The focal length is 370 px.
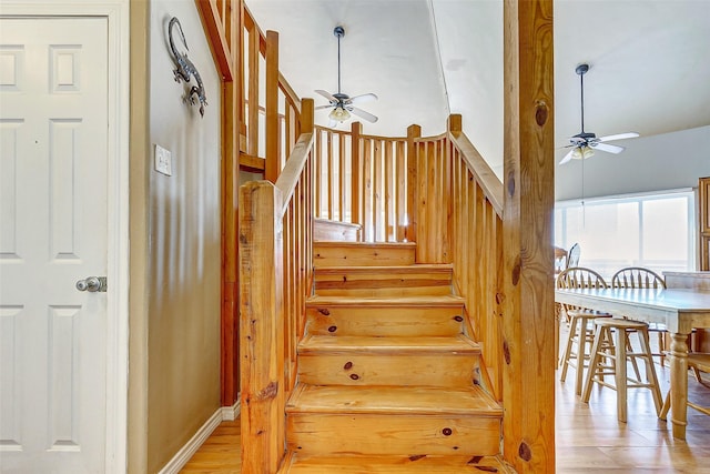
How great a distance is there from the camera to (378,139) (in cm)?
368

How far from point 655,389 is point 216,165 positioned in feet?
10.3

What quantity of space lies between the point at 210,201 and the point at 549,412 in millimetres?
1999

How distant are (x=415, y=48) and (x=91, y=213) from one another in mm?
5311

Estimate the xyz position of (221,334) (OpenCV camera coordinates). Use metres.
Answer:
(-0.84, 0.61, 2.32)

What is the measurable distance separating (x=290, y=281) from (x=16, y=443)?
4.39ft

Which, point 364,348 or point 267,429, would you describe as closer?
point 267,429

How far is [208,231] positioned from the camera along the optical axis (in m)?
2.17

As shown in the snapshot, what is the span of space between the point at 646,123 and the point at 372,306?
540cm

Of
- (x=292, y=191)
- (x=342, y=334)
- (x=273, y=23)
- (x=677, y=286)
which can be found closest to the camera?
(x=292, y=191)

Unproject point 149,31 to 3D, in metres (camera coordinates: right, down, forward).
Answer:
(-0.89, -0.89, 1.60)

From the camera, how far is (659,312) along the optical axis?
2.19 m

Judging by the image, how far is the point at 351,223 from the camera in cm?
361

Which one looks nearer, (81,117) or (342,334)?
(81,117)

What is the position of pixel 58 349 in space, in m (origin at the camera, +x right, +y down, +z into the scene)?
(-1.27, 0.48, 1.58)

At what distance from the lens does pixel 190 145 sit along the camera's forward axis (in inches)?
76.8

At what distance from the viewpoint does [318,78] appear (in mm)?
6172

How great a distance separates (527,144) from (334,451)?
1.52m

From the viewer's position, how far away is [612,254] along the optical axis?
6.03 meters

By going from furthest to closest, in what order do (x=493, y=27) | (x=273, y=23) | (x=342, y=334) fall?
(x=273, y=23), (x=493, y=27), (x=342, y=334)

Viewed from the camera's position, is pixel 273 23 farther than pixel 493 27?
Yes

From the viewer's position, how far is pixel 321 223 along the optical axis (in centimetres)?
315

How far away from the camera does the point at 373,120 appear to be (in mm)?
4801
